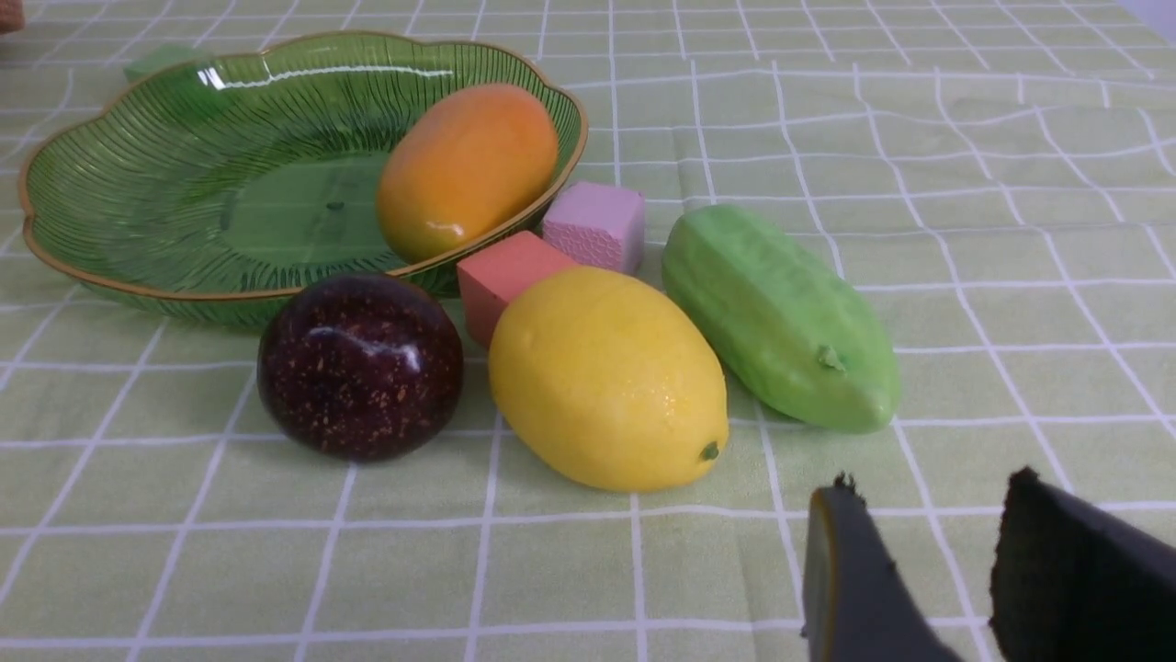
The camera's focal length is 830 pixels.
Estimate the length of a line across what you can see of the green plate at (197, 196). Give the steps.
Actual span ≈ 24.3 cm
Edges: (25, 222), (587, 133)
Span in the image = √((587 − 25)² + (222 − 133)²) = 569 px
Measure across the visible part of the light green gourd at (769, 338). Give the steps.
Actual span ≈ 5.4 cm
Edges: (737, 376), (828, 269)
Span in the image = √((828 − 737)² + (376 − 269)²) = 140 px
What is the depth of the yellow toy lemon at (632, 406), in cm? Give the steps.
Actual span ≈ 8.6 cm
Edges: (521, 295), (702, 476)
Span in the image = √((702 − 521)² + (476 − 295)²) = 256 px
Depth = focal length × actual span / span in the image = 830 × 8.6 / 256 = 27.9 cm
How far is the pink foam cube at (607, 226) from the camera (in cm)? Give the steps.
Actual span ≈ 4.6 cm
Edges: (547, 214), (644, 234)
Span in the image = √((644 − 547)² + (234 − 214)²) = 99 px
Depth = focal length × actual span / span in the image = 830 × 4.6 / 99 = 38.6 cm
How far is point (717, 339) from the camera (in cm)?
31.7
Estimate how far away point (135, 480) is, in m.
0.29
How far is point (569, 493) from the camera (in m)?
0.29
